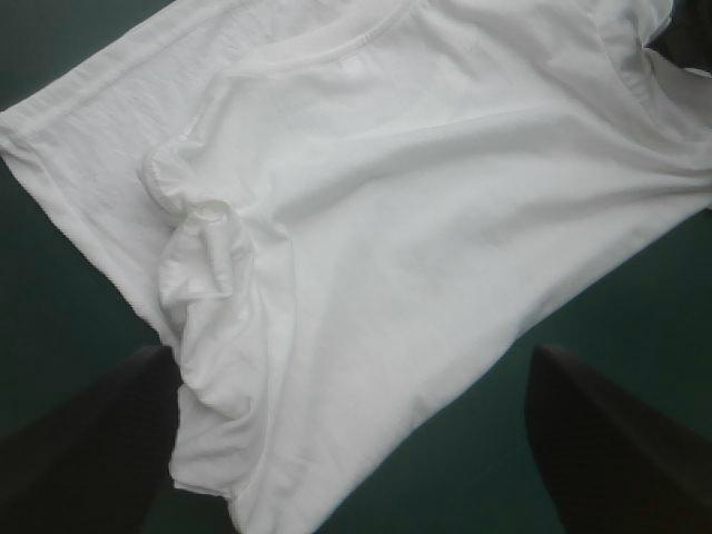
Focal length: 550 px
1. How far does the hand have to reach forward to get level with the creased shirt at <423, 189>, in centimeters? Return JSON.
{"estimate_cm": 26.1}
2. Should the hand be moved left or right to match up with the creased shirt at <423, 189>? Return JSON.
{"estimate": "right"}
